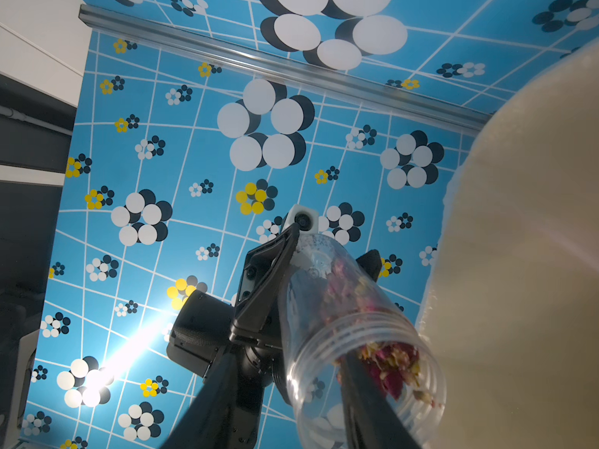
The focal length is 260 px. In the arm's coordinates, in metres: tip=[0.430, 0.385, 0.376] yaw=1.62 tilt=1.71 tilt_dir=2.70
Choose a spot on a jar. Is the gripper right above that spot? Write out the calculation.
Jar: pixel (345, 316)
Where the gripper would land: (415, 413)
Gap right in the picture ≈ 0.022 m (as if seen from straight overhead; perspective puts the point's pixel left of the landing spot)
Gap up in the picture ≈ 0.012 m
Picture right, in the arm's axes = (cos(yaw), sin(yaw)) = (cos(1.62), sin(1.62)) = (-0.049, 0.999)
Picture up, in the arm's axes = (-sin(yaw), cos(yaw)) = (-0.999, -0.049)
Move = gap right × picture right + gap up × picture up = 0.022 × (-0.049, 0.999) + 0.012 × (-0.999, -0.049) = (-0.013, 0.021) m
Goal = tip + move = (0.430, 0.385) + (-0.013, 0.021) = (0.417, 0.406) m
Distance to move = √((-0.013)² + 0.021²) = 0.025 m
Lined up (within 0.02 m)? 0.025 ≥ 0.02, so no
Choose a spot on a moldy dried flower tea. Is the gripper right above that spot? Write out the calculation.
Moldy dried flower tea: pixel (388, 364)
Where the gripper would land: (415, 413)
Gap right in the picture ≈ 0.012 m (as if seen from straight overhead; perspective puts the point's pixel left of the landing spot)
Gap up in the picture ≈ 0.000 m
Picture right, in the arm's axes = (cos(yaw), sin(yaw)) = (cos(1.62), sin(1.62)) = (-0.049, 0.999)
Picture up, in the arm's axes = (-sin(yaw), cos(yaw)) = (-0.999, -0.049)
Move = gap right × picture right + gap up × picture up = 0.012 × (-0.049, 0.999) + 0.000 × (-0.999, -0.049) = (-0.001, 0.012) m
Goal = tip + move = (0.430, 0.385) + (-0.001, 0.012) = (0.429, 0.397) m
Distance to move = √((-0.001)² + 0.012²) = 0.012 m
Lined up (within 0.02 m)? 0.012 < 0.02, so yes
